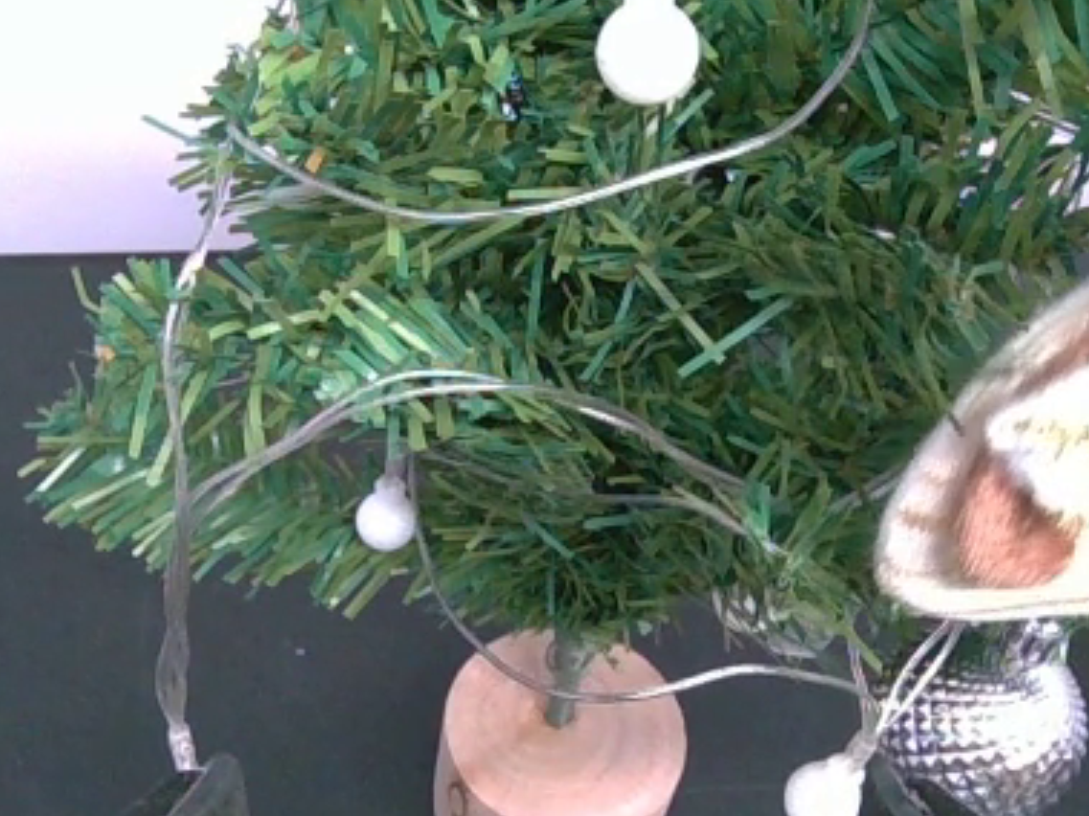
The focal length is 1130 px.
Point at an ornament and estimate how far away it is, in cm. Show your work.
Location: (383, 521)
Edge pixels: (386, 475), (386, 550)
Size in the image = 550 - 475 = 75 px
Actual size ≈ 1.8 cm
Depth = focal length · actual size / size in the image = 1130 · 1.8 / 75 = 27.1 cm
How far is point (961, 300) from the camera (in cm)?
16.9
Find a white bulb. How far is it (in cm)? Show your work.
Location: (645, 41)
Edge pixels: (599, 40), (699, 40)
Size in the image = 699 - 599 = 100 px
Actual size ≈ 1.5 cm
Depth = focal length · actual size / size in the image = 1130 · 1.5 / 100 = 16.9 cm
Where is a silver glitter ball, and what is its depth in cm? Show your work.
Location: (995, 731)
Edge pixels: (944, 666), (1070, 780)
Size in the image = √((1070 - 944)² + (780 - 666)²) = 170 px
Actual size ≈ 3.8 cm
Depth = focal length · actual size / size in the image = 1130 · 3.8 / 170 = 25.3 cm
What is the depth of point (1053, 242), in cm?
16.6
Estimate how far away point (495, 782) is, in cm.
35.3
